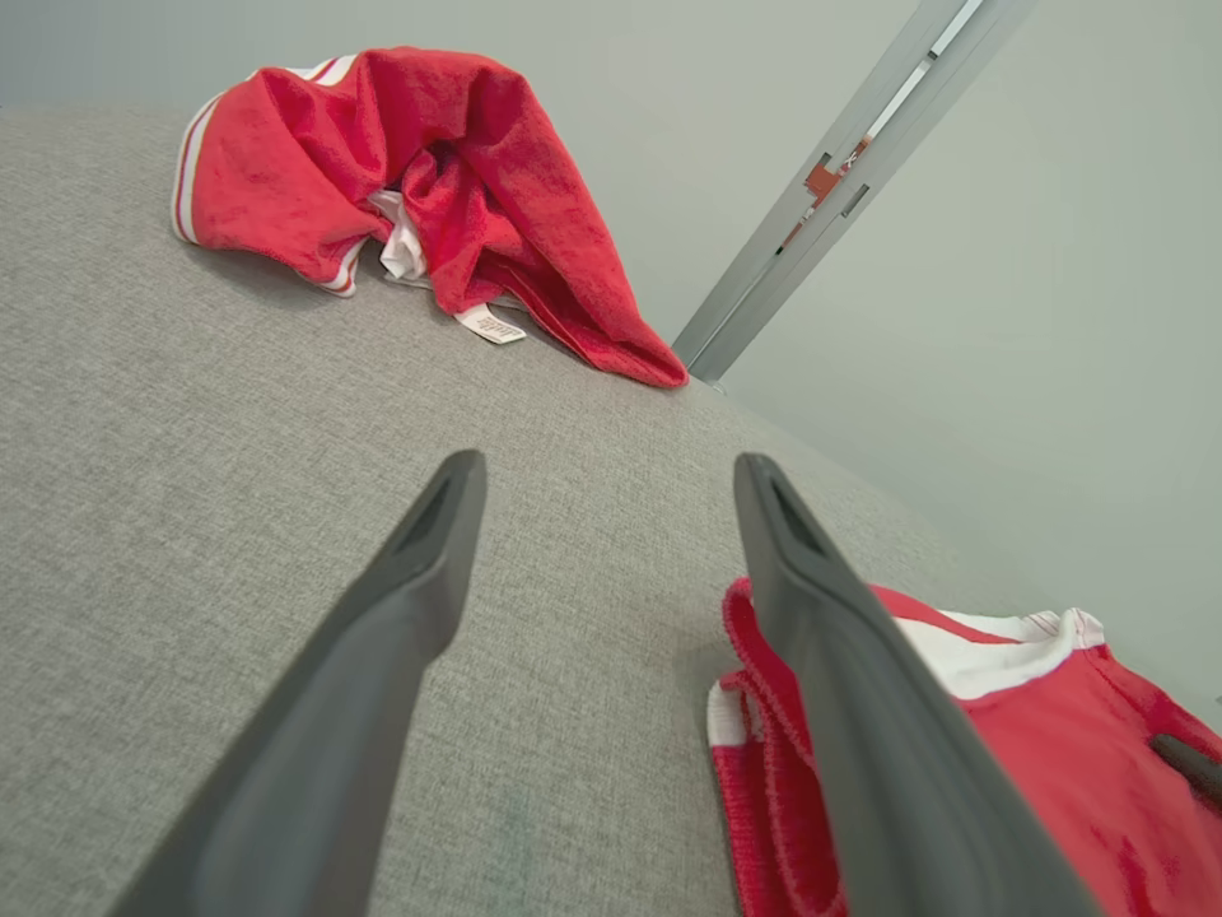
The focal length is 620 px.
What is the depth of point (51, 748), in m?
0.123
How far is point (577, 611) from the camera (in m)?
0.212
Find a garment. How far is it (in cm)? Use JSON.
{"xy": [1068, 715], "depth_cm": 31.0}
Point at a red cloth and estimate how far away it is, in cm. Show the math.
Pixel: (413, 119)
Endpoints: (431, 273), (492, 62)
Size in pixels = √((492 − 431)² + (273 − 62)²) = 220 px
Actual size ≈ 9.5 cm
Distance from the camera = focal length × actual size / size in pixels = 620 × 9.5 / 220 = 26.8 cm
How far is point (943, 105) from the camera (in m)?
0.556
